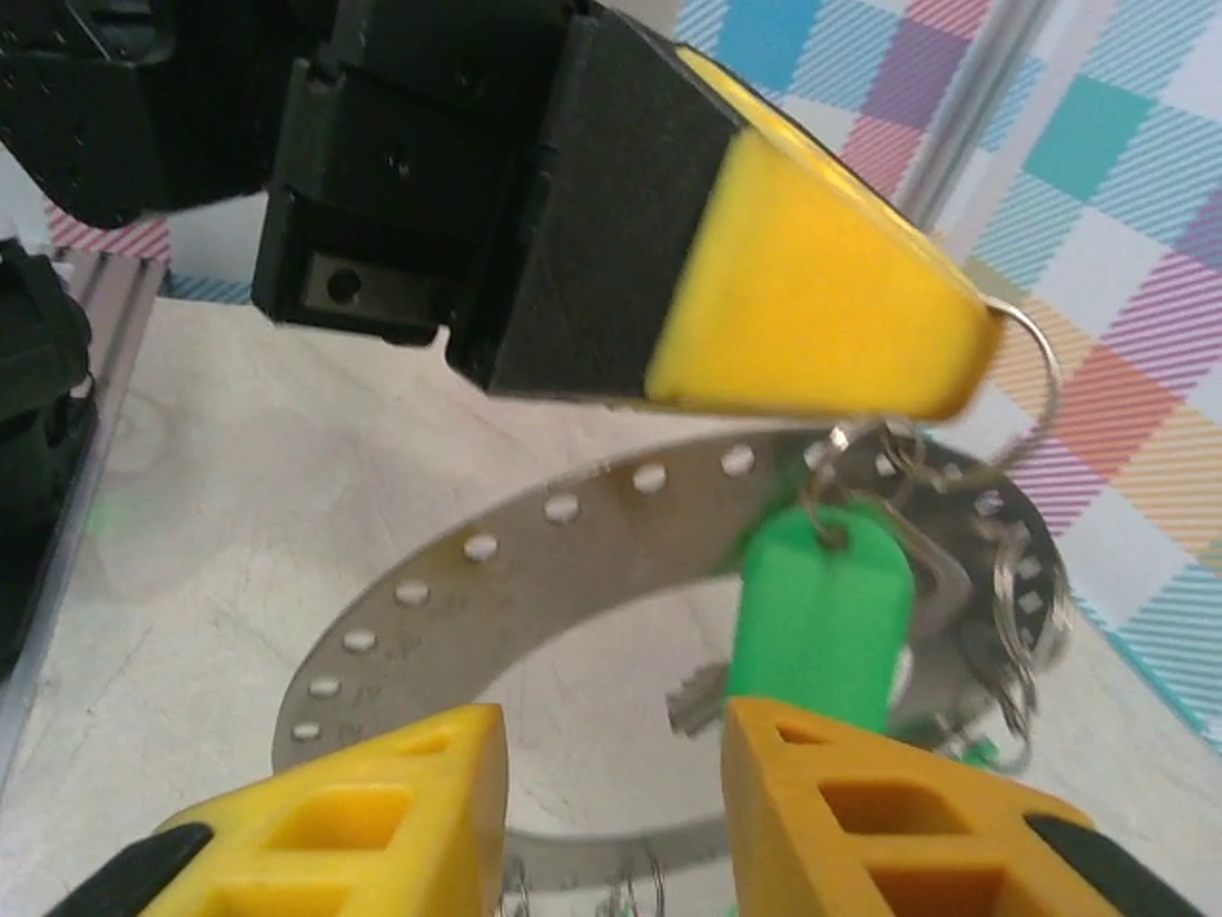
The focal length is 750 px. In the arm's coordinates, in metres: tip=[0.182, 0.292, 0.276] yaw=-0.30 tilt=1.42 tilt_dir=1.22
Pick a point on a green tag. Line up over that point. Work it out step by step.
Green tag: at (821, 616)
Where the gripper would land: below the picture
Error right in the picture ≈ 0.023 m
Error up in the picture ≈ 0.011 m
Picture right, in the arm's axes = (cos(yaw), sin(yaw)) = (cos(-0.30), sin(-0.30)) = (0.955, -0.296)
Picture up, in the arm's axes = (-sin(yaw), cos(yaw)) = (0.296, 0.955)
Move = error right × picture right + error up × picture up = 0.023 × (0.955, -0.296) + 0.011 × (0.296, 0.955) = (0.025, 0.004) m
Target = tip + move = (0.182, 0.292) + (0.025, 0.004) = (0.207, 0.296) m
Length of the move = √(0.025² + 0.004²) = 0.025 m
Already lined up (within 0.02 m)? 0.025 ≥ 0.02, so no
